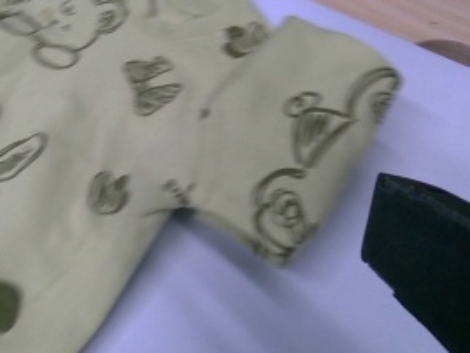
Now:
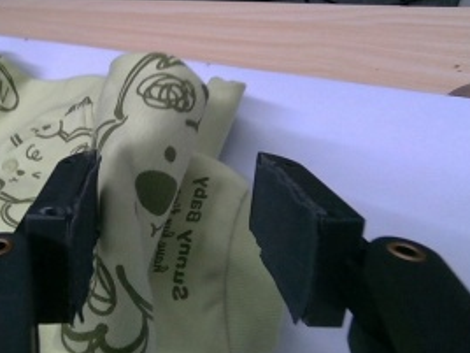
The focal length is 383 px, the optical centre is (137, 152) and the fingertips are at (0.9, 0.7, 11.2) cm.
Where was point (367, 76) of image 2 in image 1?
[360, 13]
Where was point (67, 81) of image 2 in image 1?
out of view
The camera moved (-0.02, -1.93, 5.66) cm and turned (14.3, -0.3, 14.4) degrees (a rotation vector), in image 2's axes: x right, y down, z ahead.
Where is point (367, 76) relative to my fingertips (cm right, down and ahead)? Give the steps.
In image 1: (360, 13)
Lens distortion: small
Without the rotation = (360, 13) rotated by (-14.3, 0.3, -14.4) degrees = (319, 66)
Shift in x = 319 - 367 = -48 px
Pixels from centre = 319 - 137 = 182 px
Depth = (focal length * move right - pixels from centre * move ahead) / shift = (383 * (-0.02) - 182 * 5.66) / (-48) = (-7.66 - 1030.12) / (-48) = -1037.78 / (-48) = 21.6 cm
Right of the camera = (x - centre x) * depth / focal length = (367 - 137) * 21.6 / 383 = 13.0 cm
Down from the camera = (y - centre y) * depth / focal length = (76 - 152) * 21.6 / 383 = -4.3 cm
From the fingertips = (right, down, depth) - fingertips = (13.0, -4.3, 21.6) - (0.9, 0.7, 11.2) = (12.1, -5.0, 10.4) cm
Between the fingers? no
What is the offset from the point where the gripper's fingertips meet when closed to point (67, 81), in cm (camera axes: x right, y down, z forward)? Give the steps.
In image 1: out of view, so can't triangulate
Depth ≈ 27.9 cm
Right of the camera = (x - centre x) * depth / focal length = (67 - 137) * 27.9 / 383 = -5.1 cm
Down from the camera = (y - centre y) * depth / focal length = (81 - 152) * 27.9 / 383 = -5.2 cm
From the fingertips = (right, down, depth) - fingertips = (-5.1, -5.2, 27.9) - (0.9, 0.7, 11.2) = (-6.0, -5.9, 16.7) cm
Between the fingers? no
